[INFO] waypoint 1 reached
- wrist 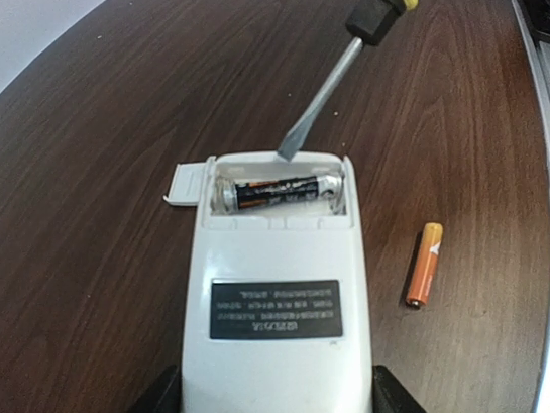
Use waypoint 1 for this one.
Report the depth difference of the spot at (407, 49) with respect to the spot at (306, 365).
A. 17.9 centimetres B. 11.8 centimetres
A. 17.9 centimetres
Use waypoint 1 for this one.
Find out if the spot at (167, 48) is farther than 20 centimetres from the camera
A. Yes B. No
A. Yes
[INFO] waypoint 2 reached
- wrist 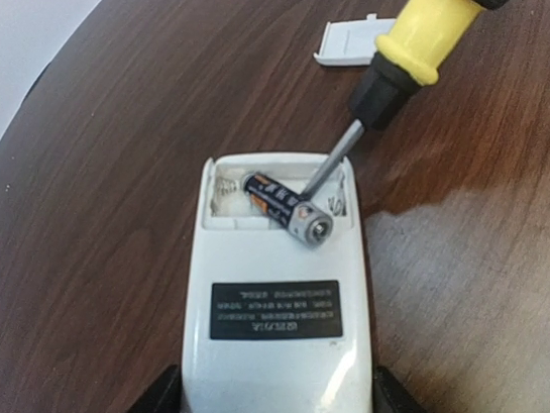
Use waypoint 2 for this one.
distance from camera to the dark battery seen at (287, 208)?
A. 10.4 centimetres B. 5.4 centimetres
A. 10.4 centimetres
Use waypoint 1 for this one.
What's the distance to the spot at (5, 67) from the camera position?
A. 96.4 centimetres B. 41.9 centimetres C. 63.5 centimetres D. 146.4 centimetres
B. 41.9 centimetres
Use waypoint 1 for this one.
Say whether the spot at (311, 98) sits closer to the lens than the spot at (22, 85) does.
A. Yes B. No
A. Yes
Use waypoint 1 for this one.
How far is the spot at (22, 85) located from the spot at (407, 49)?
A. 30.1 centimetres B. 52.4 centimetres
B. 52.4 centimetres
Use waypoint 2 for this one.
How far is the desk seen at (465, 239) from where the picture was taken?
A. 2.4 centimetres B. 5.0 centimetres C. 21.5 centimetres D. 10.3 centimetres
D. 10.3 centimetres
